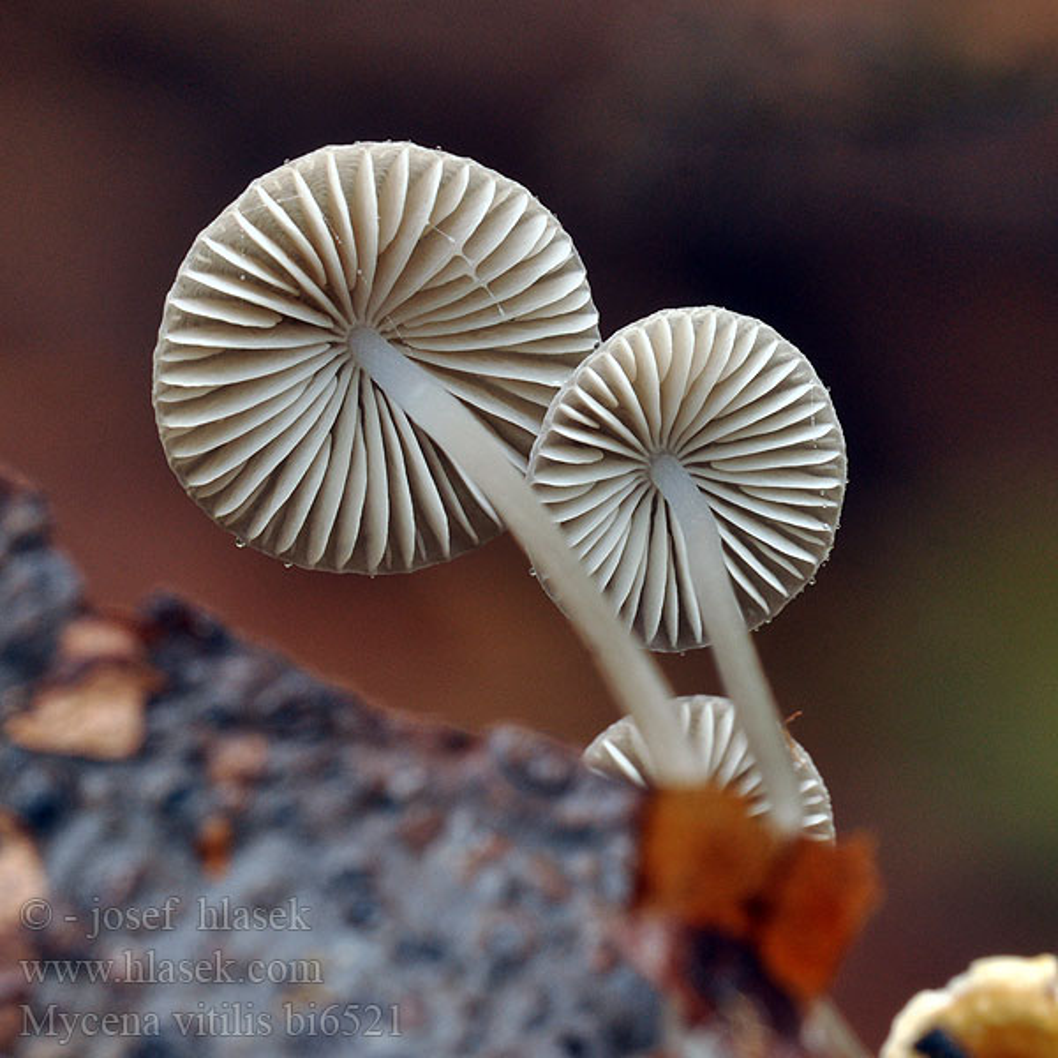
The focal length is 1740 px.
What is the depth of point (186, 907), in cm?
3.5
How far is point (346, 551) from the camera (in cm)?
5.6
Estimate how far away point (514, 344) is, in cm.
5.5
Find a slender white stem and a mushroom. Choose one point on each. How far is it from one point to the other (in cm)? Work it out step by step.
Slender white stem: pixel (536, 543), depth ≈ 4.9 cm
Mushroom: pixel (387, 376), depth ≈ 5.2 cm
Difference in the image plane ≈ 0.7 cm
Depth difference = 5.2 - 4.9 = 0.3 cm
Straight-line distance = √(difference in the image plane² + depth difference²) = √(0.7² + 0.3²) = 0.8 cm
